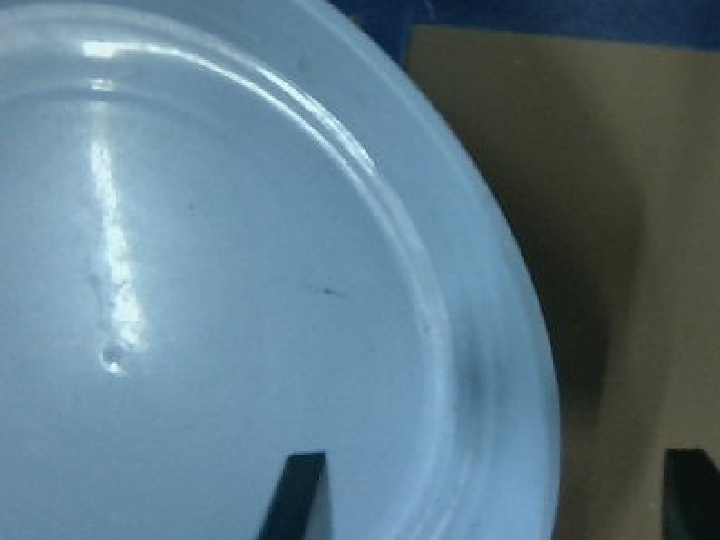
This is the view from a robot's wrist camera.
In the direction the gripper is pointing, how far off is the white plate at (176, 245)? 2 centimetres
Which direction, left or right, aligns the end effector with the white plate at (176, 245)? left
